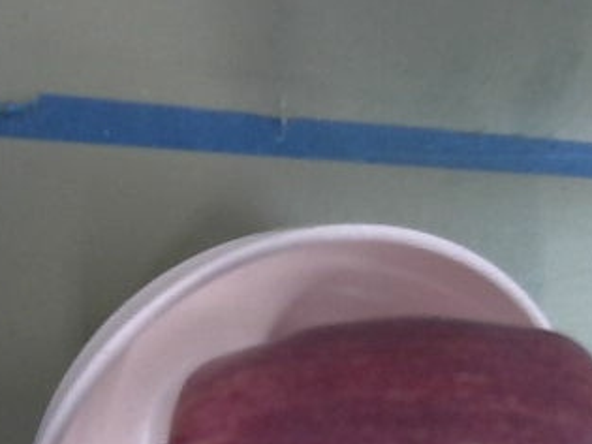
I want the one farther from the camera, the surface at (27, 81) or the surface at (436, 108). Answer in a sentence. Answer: Between the surface at (27, 81) and the surface at (436, 108), the greater distance from the camera belongs to the surface at (436, 108).
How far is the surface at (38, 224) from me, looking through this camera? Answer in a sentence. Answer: The range from the camera to the surface at (38, 224) is 19.3 cm.
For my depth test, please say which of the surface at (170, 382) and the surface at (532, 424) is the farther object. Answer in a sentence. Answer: Seen from the camera, of the surface at (170, 382) and the surface at (532, 424) the further one is the surface at (170, 382).
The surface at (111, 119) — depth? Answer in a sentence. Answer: The surface at (111, 119) has a depth from the camera of 19.5 cm.
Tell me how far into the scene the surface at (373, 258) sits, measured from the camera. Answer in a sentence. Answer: The image puts the surface at (373, 258) at a depth of 20.8 cm.
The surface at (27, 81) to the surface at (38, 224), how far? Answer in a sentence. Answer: From the surface at (27, 81) to the surface at (38, 224) it is 3.0 cm.
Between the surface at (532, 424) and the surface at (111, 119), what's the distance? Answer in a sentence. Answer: The Euclidean distance from the surface at (532, 424) to the surface at (111, 119) measures 11.8 cm.
